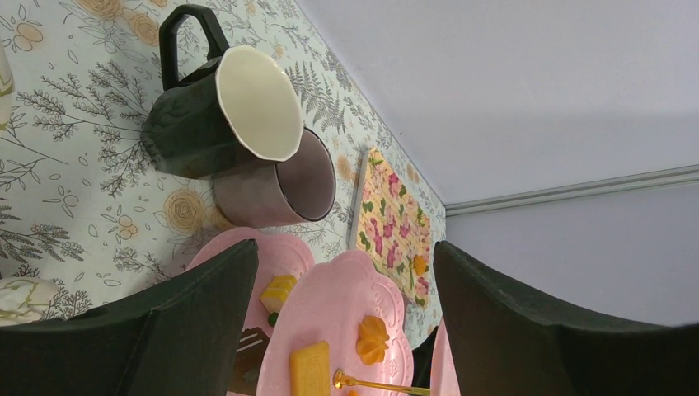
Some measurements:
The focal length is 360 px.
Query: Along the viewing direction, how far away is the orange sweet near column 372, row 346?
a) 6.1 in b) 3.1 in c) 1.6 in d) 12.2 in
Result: d
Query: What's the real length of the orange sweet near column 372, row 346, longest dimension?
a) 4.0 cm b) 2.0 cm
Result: a
